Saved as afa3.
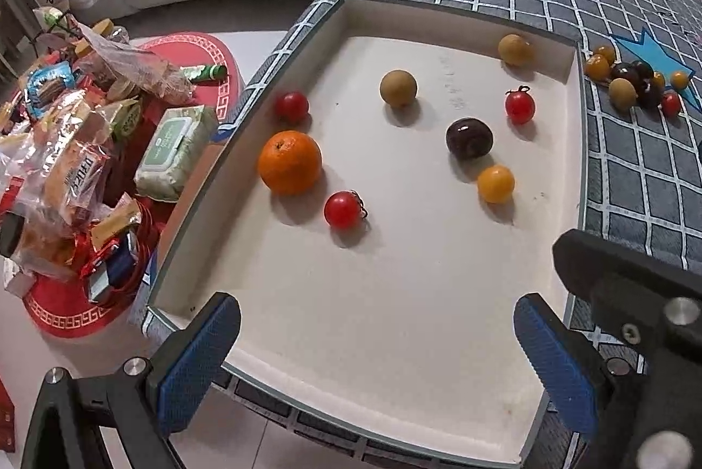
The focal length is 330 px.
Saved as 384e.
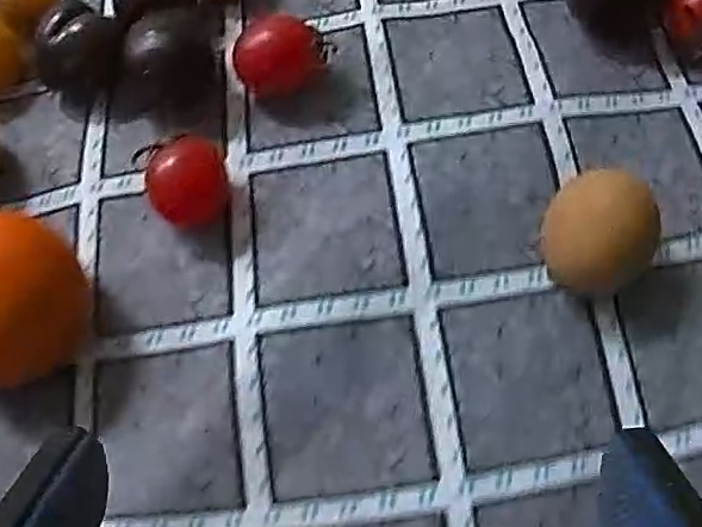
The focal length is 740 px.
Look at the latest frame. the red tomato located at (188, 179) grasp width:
0.02 m.
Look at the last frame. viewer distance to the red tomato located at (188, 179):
0.16 m.
